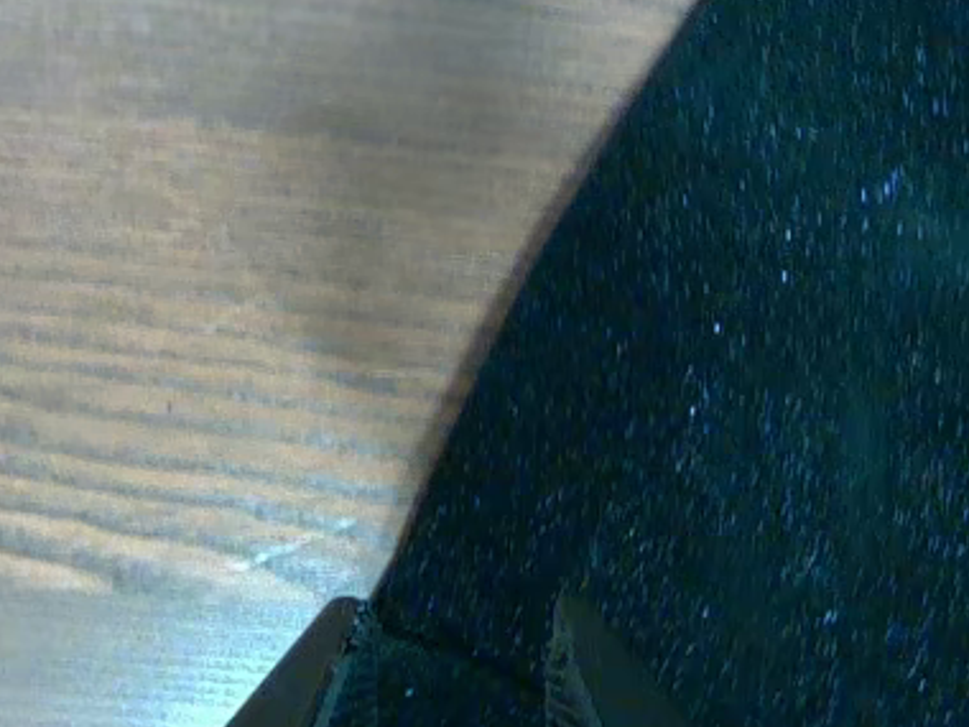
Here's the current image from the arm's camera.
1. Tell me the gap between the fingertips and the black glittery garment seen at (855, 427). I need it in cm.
21
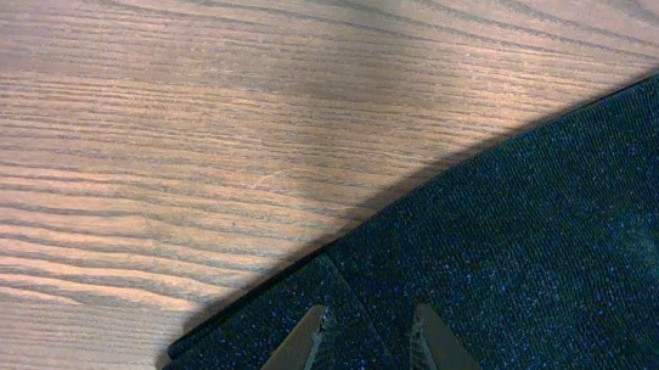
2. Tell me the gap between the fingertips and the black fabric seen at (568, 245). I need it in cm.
21
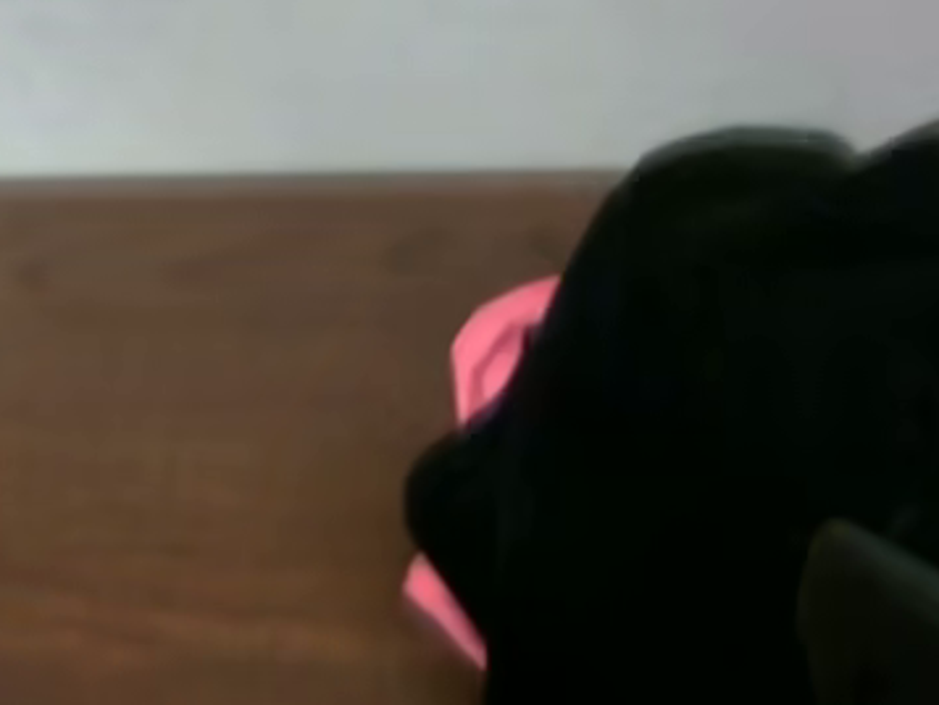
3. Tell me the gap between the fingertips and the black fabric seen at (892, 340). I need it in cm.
26
